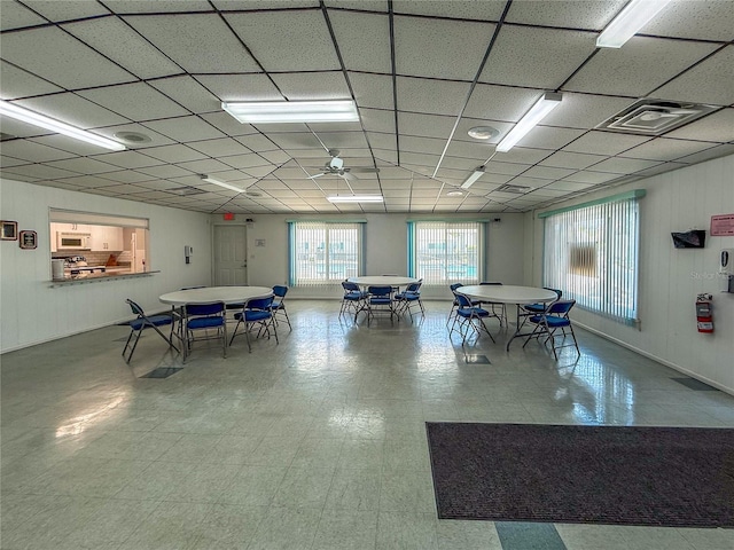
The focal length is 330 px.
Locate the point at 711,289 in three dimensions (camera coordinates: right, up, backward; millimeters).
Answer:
(3763, -157, -3605)

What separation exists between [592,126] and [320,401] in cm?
356

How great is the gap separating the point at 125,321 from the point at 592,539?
26.1 feet

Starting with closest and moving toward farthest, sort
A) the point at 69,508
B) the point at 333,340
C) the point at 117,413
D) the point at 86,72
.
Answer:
1. the point at 69,508
2. the point at 86,72
3. the point at 117,413
4. the point at 333,340

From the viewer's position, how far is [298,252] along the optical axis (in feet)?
32.0

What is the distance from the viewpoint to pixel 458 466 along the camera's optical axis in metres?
2.23

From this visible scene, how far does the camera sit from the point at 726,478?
210 centimetres

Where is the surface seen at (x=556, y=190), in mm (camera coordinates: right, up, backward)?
(3366, 1495, -5855)

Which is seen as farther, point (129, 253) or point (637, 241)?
point (129, 253)

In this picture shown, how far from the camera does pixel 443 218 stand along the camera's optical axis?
9.34 meters

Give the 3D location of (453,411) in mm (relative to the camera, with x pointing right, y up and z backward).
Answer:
(787, -1245, -3000)

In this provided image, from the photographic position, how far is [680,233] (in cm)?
384

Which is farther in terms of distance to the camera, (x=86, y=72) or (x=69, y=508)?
(x=86, y=72)

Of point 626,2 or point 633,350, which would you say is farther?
point 633,350

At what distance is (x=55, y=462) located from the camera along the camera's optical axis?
7.47ft

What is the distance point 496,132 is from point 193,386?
4.15 metres

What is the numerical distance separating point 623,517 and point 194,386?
3.71 metres

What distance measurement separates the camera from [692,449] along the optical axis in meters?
2.41

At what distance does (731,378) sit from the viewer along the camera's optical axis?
337 centimetres

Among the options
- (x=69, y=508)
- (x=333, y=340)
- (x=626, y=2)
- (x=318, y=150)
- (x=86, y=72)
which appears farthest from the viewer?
(x=333, y=340)

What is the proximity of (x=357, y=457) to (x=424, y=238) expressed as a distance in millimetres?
7725

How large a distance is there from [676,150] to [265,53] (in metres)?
4.01

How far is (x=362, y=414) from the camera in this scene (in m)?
2.94
